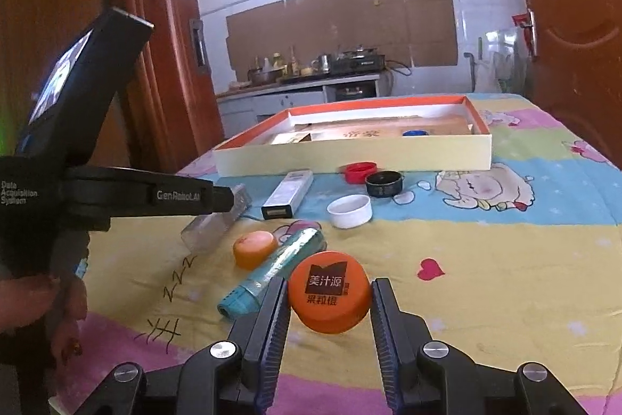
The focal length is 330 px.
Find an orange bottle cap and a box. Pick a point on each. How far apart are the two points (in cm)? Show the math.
Orange bottle cap: at (328, 287), depth: about 11.2 cm
Box: at (452, 151), depth: about 28.3 cm
Gap across the image: about 13.4 cm
Depth gap = 28.3 - 11.2 = 17.1 cm
Total distance = sqrt(gap across the image^2 + depth gap^2) = sqrt(13.4^2 + 17.1^2) = 21.7 cm
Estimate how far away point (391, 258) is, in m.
0.185
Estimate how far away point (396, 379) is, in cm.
7.1
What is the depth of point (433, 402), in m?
0.065
